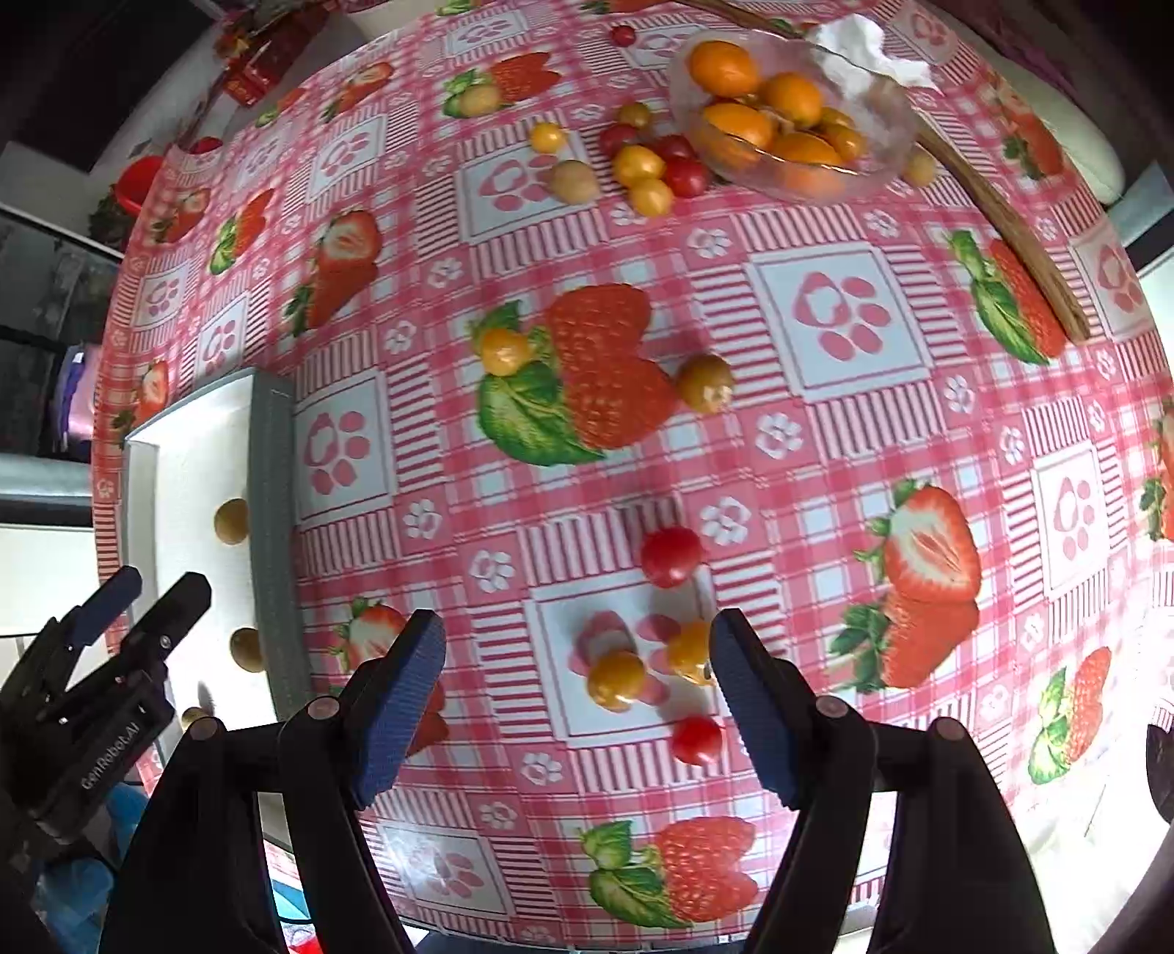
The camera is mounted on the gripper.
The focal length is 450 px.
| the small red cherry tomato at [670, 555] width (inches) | 0.9 |
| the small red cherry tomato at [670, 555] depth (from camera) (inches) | 6.2 |
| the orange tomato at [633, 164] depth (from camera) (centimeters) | 16.7 |
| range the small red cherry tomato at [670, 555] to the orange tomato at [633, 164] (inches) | 7.0 |
